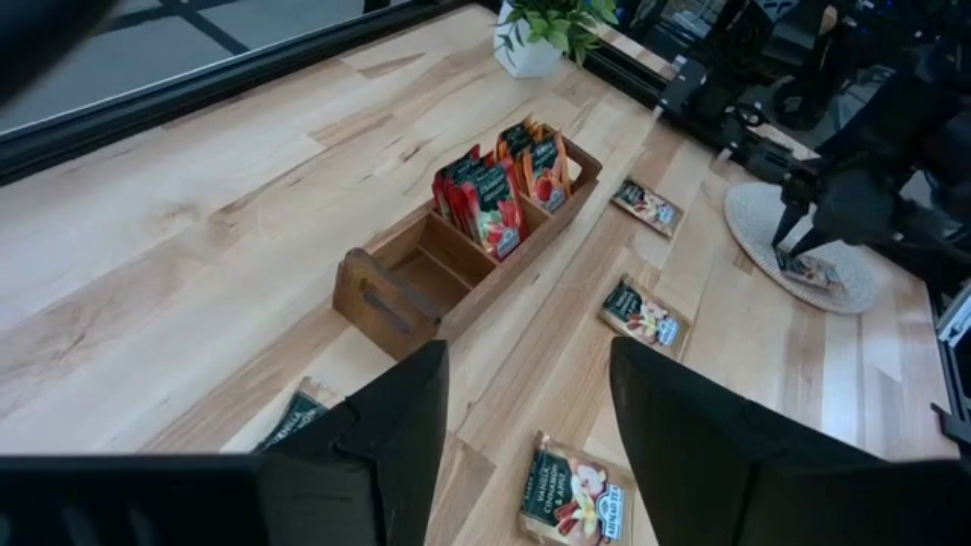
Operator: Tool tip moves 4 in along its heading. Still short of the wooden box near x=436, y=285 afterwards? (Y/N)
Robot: Y
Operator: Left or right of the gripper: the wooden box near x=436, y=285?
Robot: left
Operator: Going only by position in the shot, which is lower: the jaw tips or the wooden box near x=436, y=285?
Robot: the jaw tips
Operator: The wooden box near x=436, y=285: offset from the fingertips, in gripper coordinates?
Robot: 2.0 in to the left, 2.9 in down, 9.6 in forward
